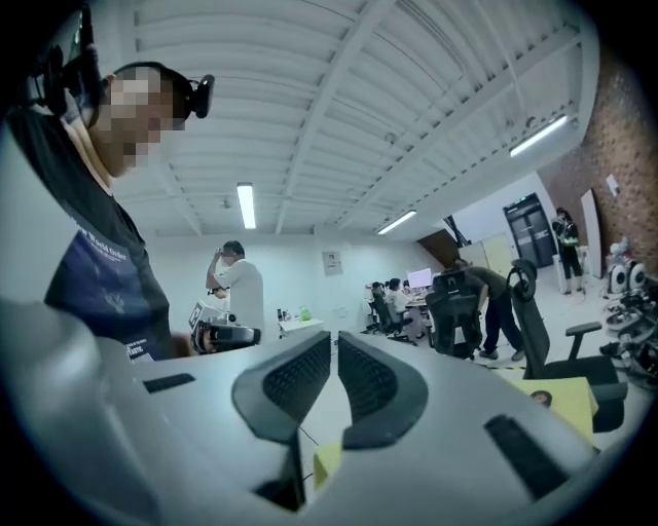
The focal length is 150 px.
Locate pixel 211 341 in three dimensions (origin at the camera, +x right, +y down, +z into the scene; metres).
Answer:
(-0.198, 0.138, 0.204)

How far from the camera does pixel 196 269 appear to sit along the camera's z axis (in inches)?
107.61

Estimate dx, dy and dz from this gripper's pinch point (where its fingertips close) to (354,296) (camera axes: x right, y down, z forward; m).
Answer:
(0.624, 0.887, 3.745)

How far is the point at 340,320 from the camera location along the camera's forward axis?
3.543m

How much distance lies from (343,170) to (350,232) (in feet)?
7.382

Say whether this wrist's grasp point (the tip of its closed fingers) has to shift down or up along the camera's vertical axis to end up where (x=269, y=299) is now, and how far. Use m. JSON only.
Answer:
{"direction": "down", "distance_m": 0.810}

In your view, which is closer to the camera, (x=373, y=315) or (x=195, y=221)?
(x=195, y=221)

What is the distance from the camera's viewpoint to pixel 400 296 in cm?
254.7

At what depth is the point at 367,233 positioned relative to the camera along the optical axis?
4.650 m

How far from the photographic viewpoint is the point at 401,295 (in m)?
2.557

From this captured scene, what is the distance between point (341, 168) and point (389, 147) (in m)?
0.769

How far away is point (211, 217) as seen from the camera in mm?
2673

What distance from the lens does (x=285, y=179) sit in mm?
2232

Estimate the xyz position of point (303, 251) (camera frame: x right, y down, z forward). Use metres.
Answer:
(-0.636, -0.201, 3.755)

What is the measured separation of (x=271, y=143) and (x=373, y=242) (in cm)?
379.6

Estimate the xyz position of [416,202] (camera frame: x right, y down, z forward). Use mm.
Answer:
(2220, -1443, 3539)

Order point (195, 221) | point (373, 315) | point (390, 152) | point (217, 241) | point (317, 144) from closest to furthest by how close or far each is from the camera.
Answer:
point (317, 144) → point (390, 152) → point (195, 221) → point (217, 241) → point (373, 315)

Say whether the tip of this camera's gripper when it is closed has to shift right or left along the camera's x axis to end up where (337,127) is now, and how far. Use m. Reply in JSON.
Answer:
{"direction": "right", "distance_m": 0.099}

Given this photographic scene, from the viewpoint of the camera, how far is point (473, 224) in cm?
483.0

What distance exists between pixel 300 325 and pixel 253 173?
2.428 meters

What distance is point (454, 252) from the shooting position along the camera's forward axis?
17.338 ft

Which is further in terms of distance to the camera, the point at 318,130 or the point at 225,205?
the point at 225,205

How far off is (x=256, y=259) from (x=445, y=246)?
6.671 metres

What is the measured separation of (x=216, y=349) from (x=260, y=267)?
3.341 m

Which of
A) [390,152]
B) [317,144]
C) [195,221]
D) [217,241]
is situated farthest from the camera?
[217,241]

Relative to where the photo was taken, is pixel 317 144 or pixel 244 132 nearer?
pixel 244 132

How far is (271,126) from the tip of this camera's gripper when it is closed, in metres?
2.066
